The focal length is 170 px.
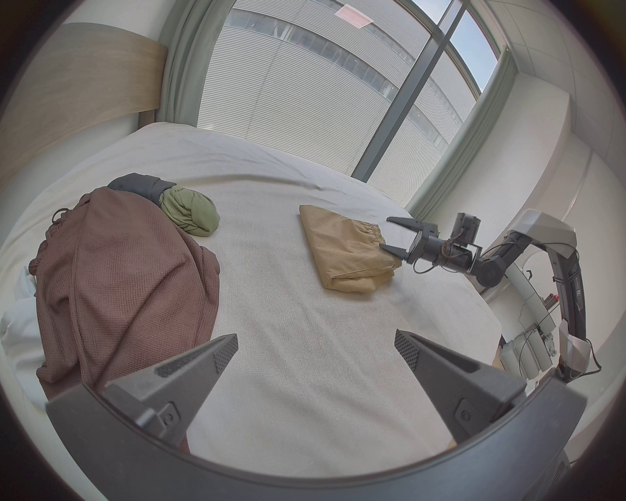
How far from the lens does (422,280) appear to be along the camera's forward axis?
505 mm

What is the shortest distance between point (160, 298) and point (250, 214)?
0.266 meters

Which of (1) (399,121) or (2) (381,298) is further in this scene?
(1) (399,121)

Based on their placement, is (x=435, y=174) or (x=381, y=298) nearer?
(x=381, y=298)

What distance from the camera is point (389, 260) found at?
391mm

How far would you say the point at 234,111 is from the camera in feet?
2.755

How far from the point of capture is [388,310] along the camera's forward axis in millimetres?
345

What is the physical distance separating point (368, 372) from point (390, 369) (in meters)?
0.049

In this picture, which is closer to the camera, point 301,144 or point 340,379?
point 340,379

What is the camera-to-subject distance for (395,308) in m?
0.359

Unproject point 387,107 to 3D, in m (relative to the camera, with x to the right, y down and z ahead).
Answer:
(0.623, -1.201, 1.075)

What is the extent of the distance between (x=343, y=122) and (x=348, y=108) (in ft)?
0.374

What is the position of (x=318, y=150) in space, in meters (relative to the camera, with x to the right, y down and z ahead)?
(0.042, -0.793, 1.218)

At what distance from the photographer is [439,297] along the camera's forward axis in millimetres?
474

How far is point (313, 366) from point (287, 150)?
1323mm

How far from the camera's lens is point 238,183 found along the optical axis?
1.473 ft

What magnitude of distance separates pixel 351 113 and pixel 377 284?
1.337 m

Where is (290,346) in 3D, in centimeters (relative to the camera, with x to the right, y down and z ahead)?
(-3.1, 13.1, 21.1)

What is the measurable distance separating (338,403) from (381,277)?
28.6 centimetres

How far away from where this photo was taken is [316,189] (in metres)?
0.669

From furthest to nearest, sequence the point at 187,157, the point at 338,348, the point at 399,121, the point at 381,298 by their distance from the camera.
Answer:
the point at 399,121, the point at 187,157, the point at 381,298, the point at 338,348

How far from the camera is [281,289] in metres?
0.274

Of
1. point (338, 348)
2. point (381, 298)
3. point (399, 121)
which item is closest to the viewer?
point (338, 348)
